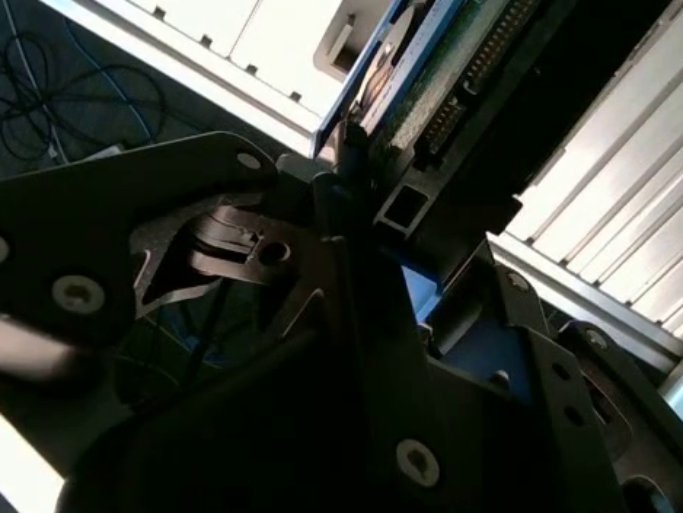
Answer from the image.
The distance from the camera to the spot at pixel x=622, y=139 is 45.7 cm.
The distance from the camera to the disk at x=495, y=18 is 10.5 cm.
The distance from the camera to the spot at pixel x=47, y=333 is 6.6 cm.
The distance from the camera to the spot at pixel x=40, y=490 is 6.5 cm.
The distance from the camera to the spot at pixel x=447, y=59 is 12.2 cm.
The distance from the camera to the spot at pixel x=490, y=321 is 11.7 cm.
